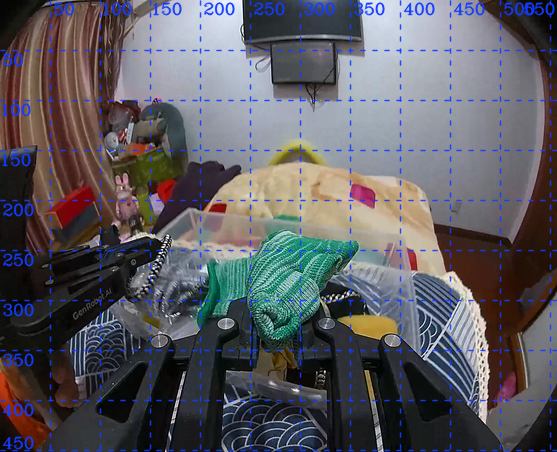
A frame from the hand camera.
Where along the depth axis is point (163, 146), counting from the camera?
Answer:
1.39 metres
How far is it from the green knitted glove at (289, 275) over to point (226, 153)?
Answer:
1.60 metres
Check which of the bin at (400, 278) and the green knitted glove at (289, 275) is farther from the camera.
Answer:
the bin
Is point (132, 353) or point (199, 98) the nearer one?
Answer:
point (132, 353)
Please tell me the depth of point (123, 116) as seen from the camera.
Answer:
1.31 metres
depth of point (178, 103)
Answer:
1.37 metres
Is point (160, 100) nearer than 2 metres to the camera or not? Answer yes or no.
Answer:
yes
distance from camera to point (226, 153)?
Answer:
1.53 metres
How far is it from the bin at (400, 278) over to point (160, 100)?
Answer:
1.96 metres
